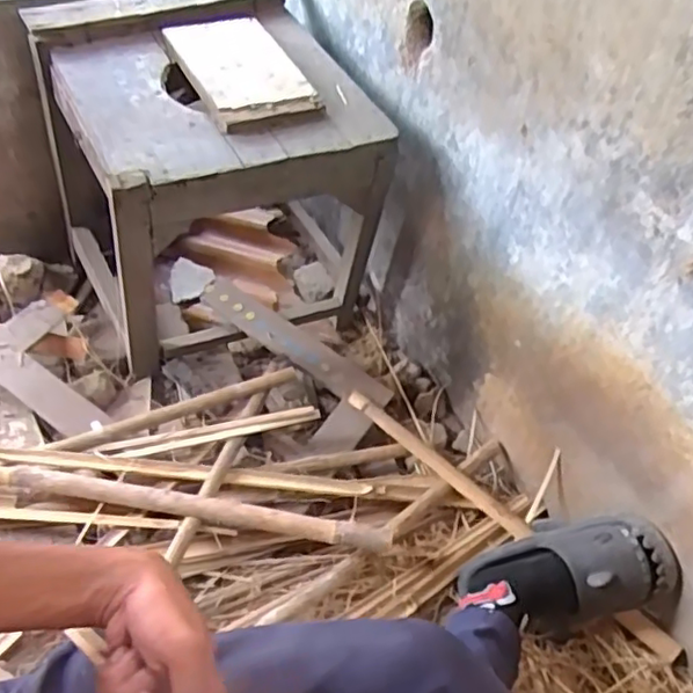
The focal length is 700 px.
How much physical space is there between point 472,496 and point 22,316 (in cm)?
79.6

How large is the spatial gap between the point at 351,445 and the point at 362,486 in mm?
80

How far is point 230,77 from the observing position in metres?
1.065

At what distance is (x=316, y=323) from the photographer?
4.390 feet

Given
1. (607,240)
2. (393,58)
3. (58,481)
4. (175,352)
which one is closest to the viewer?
(607,240)

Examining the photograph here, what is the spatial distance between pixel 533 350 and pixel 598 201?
0.252 metres

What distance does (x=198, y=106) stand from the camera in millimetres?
1004

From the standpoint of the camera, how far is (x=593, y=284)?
0.890 m

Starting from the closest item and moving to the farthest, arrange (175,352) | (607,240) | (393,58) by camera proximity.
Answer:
1. (607,240)
2. (393,58)
3. (175,352)

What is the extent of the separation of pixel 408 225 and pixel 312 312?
23.7 cm

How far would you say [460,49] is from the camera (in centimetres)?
94.4

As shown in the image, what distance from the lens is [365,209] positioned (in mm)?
1108

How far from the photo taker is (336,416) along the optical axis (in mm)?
1165

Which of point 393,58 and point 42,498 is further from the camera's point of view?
point 393,58

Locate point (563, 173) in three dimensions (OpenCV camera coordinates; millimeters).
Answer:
(264, -211, 883)

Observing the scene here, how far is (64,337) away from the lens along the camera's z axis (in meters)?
1.173

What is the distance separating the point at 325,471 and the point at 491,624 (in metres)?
0.367

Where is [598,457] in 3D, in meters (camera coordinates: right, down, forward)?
(0.346, 0.153, 0.981)

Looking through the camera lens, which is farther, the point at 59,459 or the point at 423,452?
the point at 423,452

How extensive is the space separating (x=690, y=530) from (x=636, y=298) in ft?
0.983

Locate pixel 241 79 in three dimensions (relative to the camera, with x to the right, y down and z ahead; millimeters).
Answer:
(-157, -397, 1058)

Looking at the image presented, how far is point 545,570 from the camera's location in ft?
3.084

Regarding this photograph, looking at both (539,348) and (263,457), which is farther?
(263,457)
